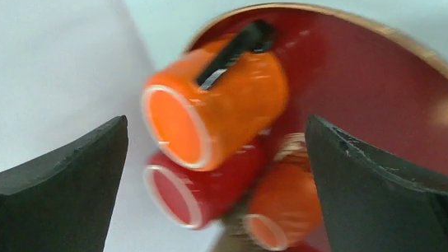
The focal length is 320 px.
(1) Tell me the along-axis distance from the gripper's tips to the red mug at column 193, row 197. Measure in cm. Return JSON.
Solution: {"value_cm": 1.4}
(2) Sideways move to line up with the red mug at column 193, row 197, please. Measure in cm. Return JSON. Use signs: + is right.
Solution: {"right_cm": -1.9}
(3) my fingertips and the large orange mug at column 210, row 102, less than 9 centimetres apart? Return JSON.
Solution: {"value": true}
